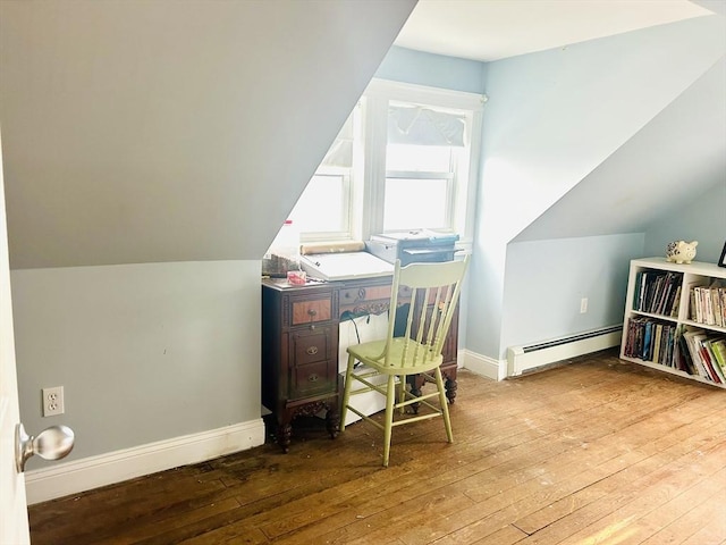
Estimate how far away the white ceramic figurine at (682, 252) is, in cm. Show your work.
Edges: (666, 252), (696, 252)
Actual span ≈ 21.5 cm
Span in the image = 696 - 666 = 30 px
Focal length ≈ 560 px
Distance from the camera = focal length * actual span / span in the image = 560 * 21.5 / 30 = 401.3 cm
